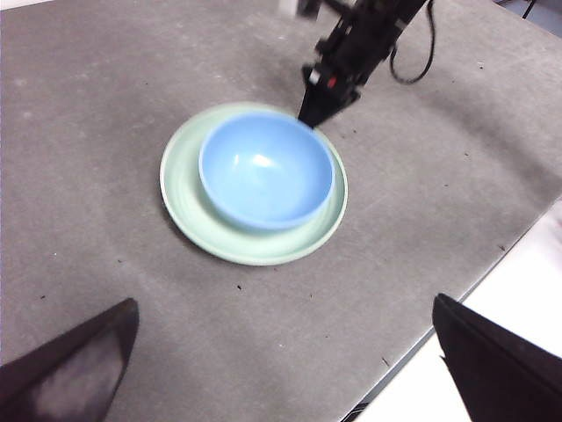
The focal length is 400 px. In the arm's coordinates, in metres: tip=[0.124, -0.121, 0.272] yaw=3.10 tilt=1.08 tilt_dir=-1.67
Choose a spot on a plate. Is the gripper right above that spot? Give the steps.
Plate: at (189, 207)
Where the gripper would land: below the picture
Offset right in the picture ≈ -0.086 m
Offset up in the picture ≈ 0.235 m
Picture right, in the arm's axes = (cos(yaw), sin(yaw)) = (cos(3.10), sin(3.10)) = (-0.999, 0.042)
Picture up, in the arm's axes = (-sin(yaw), cos(yaw)) = (-0.042, -0.999)
Move = offset right × picture right + offset up × picture up = -0.086 × (-0.999, 0.042) + 0.235 × (-0.042, -0.999) = (0.076, -0.238) m
New position = tip + move = (0.124, -0.121) + (0.076, -0.238) = (0.200, -0.359) m
Length of the move = √(0.076² + (-0.238)²) = 0.250 m
Lined up (within 0.02 m)? 0.250 ≥ 0.02, so no
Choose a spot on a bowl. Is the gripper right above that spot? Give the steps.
Bowl: at (263, 171)
Where the gripper would land: below the picture
Offset right in the picture ≈ -0.006 m
Offset up in the picture ≈ 0.291 m
Picture right, in the arm's axes = (cos(yaw), sin(yaw)) = (cos(3.10), sin(3.10)) = (-0.999, 0.042)
Picture up, in the arm's axes = (-sin(yaw), cos(yaw)) = (-0.042, -0.999)
Move = offset right × picture right + offset up × picture up = -0.006 × (-0.999, 0.042) + 0.291 × (-0.042, -0.999) = (-0.006, -0.291) m
New position = tip + move = (0.124, -0.121) + (-0.006, -0.291) = (0.118, -0.412) m
Length of the move = √((-0.006)² + (-0.291)²) = 0.291 m
Lined up (within 0.02 m)? 0.291 ≥ 0.02, so no
